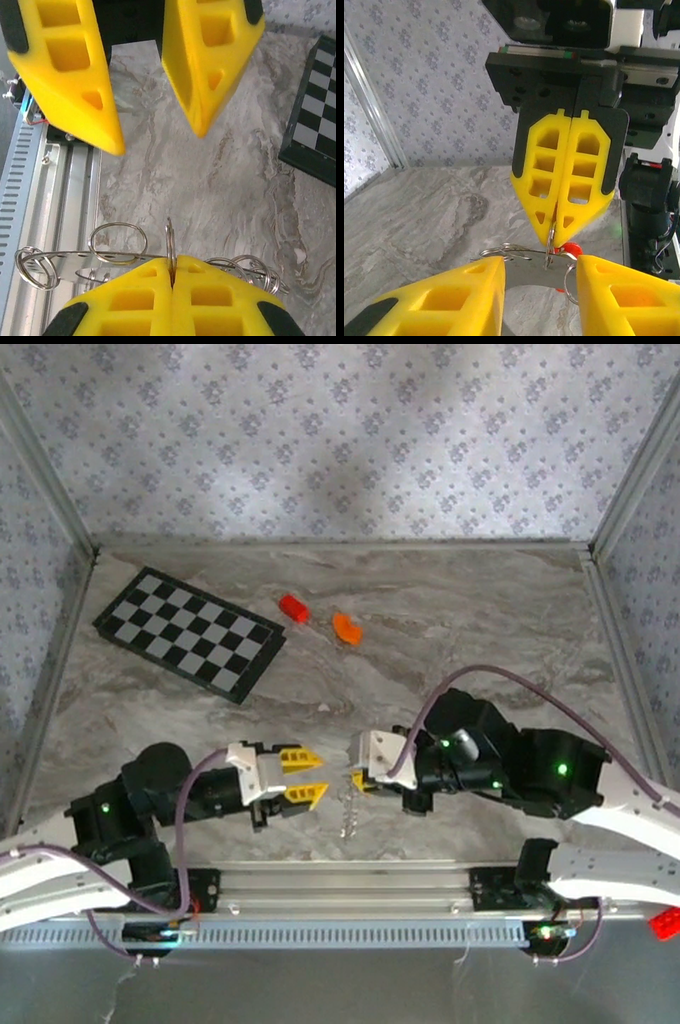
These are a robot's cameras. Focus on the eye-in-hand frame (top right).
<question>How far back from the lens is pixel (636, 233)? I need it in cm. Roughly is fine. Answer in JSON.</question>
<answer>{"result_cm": 44}</answer>
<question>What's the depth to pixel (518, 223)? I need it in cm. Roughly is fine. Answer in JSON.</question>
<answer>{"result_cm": 56}</answer>
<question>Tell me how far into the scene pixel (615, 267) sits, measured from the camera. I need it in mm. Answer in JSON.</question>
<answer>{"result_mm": 76}</answer>
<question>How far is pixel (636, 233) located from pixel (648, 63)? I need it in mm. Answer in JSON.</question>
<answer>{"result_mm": 382}</answer>
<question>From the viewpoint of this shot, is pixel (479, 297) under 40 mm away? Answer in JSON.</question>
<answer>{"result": false}</answer>
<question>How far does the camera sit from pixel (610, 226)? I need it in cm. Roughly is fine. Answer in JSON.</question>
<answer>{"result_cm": 50}</answer>
